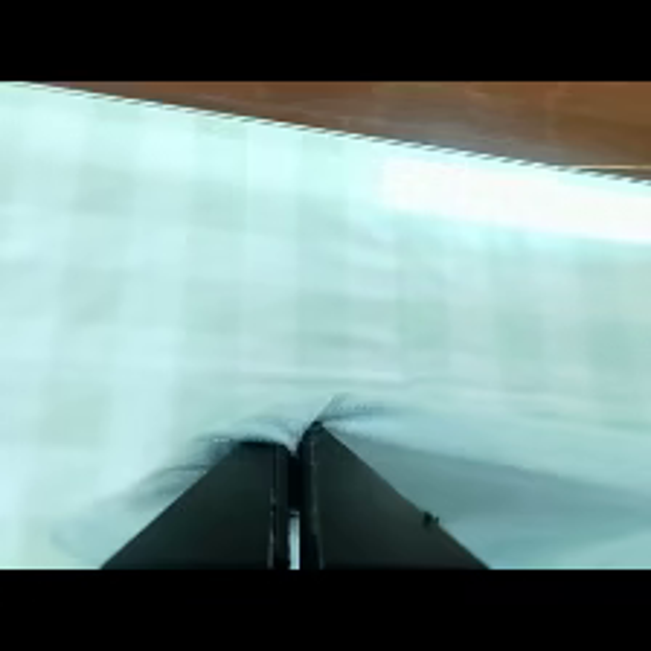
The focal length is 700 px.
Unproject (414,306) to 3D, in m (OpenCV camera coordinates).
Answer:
(0.081, -0.022, 0.508)

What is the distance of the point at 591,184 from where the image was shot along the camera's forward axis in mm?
597

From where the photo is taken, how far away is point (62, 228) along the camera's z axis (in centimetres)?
45.8

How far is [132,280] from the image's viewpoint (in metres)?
0.46

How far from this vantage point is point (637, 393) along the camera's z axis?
1.752ft

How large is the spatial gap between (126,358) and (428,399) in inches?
8.09

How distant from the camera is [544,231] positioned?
56.5 cm

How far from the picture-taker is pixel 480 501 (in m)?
0.47

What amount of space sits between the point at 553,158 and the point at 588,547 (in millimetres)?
317

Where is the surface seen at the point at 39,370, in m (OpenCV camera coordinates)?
(-0.160, 0.020, 0.423)

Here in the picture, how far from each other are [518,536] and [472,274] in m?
0.19

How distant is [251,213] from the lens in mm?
499

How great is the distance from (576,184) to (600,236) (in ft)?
0.17

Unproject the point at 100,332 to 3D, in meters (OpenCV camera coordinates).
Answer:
(-0.128, -0.003, 0.441)

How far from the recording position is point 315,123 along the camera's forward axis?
0.54 metres

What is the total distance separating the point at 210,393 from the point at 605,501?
11.34 inches

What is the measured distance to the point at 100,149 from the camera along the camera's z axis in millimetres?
485

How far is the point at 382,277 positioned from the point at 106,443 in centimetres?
22.5
